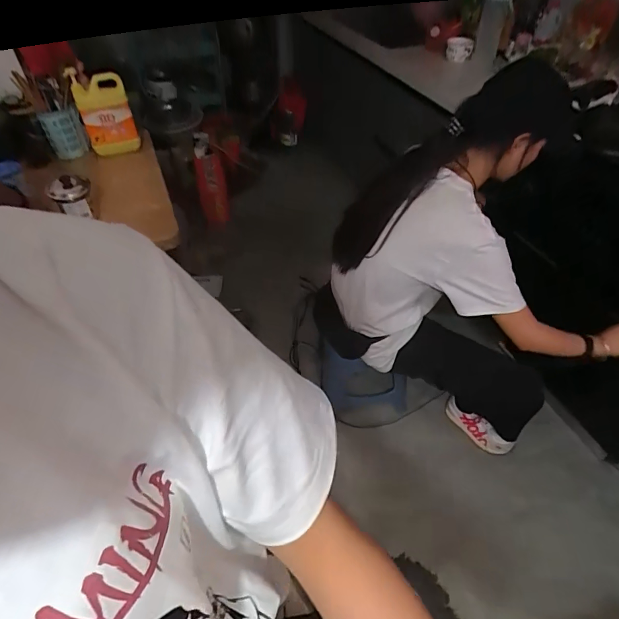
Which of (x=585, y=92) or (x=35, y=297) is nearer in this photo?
(x=35, y=297)

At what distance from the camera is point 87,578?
176 mm

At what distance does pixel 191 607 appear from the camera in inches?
9.28

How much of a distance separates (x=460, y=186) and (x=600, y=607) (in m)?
1.136

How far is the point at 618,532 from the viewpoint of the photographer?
3.873ft

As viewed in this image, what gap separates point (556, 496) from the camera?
124.8 centimetres

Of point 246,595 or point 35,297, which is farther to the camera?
point 246,595

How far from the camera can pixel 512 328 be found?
1.002 meters

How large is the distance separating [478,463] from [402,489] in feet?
0.991

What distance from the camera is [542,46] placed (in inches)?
60.98

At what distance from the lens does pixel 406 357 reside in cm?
137.5

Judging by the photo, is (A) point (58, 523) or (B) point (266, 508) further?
(B) point (266, 508)

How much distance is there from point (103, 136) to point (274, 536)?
4.566 ft

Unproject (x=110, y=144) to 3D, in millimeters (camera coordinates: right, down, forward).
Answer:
(-631, -520, 1342)

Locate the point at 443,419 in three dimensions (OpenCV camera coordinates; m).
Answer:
(0.458, 0.375, 1.448)

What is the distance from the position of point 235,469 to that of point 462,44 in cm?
182.1

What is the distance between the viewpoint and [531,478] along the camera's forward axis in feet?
4.225

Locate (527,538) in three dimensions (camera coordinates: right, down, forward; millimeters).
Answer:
(627, 658, 1218)

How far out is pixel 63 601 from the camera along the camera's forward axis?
0.171m

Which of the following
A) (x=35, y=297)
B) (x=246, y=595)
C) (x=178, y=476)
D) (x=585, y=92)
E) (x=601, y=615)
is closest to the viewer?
(x=35, y=297)

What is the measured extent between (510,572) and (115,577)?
1337mm

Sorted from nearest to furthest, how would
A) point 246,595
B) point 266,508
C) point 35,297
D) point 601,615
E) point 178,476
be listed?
1. point 35,297
2. point 178,476
3. point 266,508
4. point 246,595
5. point 601,615

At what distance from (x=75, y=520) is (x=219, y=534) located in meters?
0.134
